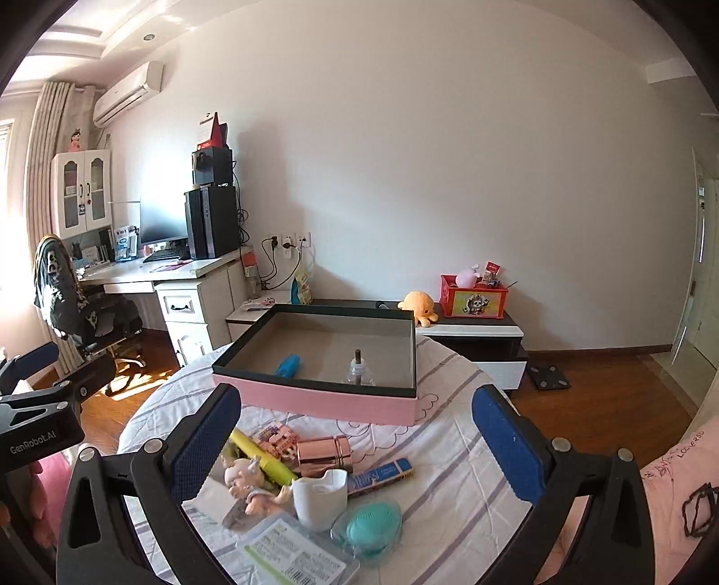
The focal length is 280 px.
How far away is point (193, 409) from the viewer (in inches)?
13.30

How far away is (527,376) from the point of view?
1.447 meters

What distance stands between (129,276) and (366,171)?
1.448 meters

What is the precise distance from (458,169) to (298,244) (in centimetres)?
98.3

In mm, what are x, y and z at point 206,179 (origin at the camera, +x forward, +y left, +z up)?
(1162, 757, 655)

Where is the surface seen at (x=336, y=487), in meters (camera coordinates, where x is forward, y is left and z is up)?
(0.208, 0.015, -0.158)

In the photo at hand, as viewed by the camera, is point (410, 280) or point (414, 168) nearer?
point (414, 168)

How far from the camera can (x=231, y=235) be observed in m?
1.383

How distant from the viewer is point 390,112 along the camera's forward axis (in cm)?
120.5

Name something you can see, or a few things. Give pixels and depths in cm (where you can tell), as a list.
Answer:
- low cabinet [477,331]: 120.4 cm
- small glass bottle [358,371]
- teal brush [373,522]: 18.3 cm
- doll [245,477]: 21.4 cm
- yellow bar [261,452]: 25.0 cm
- white cup [320,497]: 19.4 cm

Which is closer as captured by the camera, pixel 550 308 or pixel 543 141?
pixel 543 141

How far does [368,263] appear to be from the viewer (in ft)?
4.980

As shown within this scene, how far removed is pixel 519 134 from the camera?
3.710 feet

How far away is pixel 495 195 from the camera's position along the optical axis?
4.224ft

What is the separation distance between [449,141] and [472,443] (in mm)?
1455

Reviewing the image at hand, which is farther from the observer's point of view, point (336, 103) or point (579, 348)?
point (579, 348)

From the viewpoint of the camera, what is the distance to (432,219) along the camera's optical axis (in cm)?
138.9

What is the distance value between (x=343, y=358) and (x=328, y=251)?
1134 millimetres
